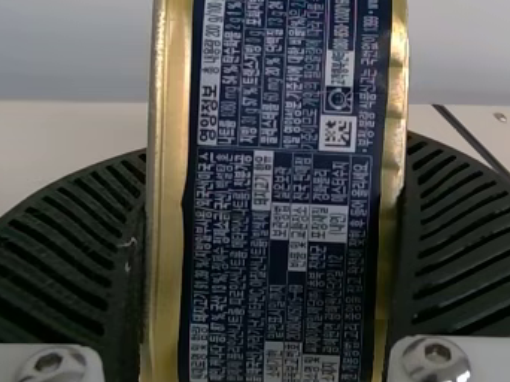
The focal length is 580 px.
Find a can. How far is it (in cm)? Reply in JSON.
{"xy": [281, 61], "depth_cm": 10.4}
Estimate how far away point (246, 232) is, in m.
0.10
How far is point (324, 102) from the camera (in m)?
0.10
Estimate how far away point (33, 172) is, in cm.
27.7
